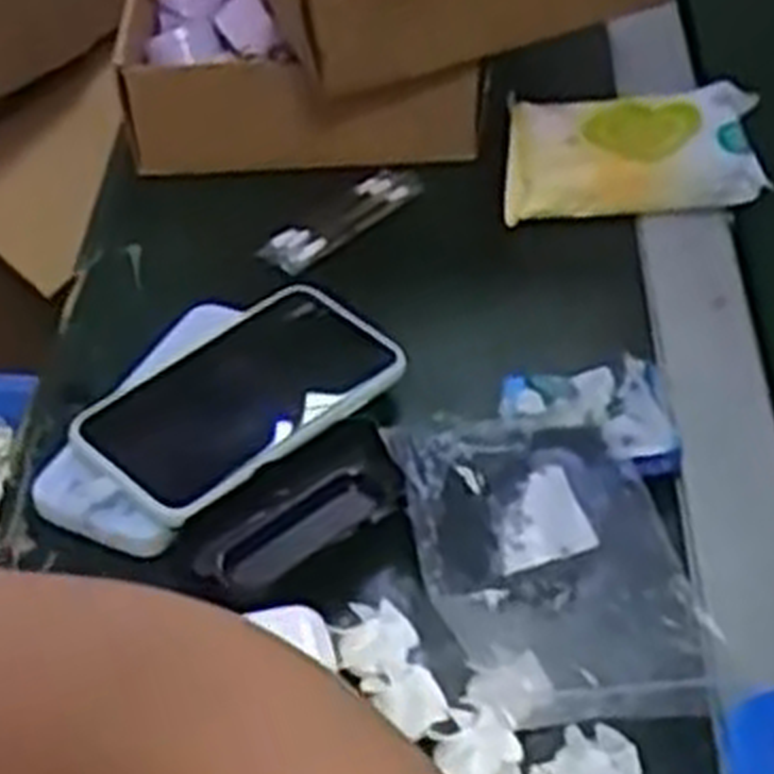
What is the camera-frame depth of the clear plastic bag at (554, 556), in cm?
52.3
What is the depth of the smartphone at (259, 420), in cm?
59.0
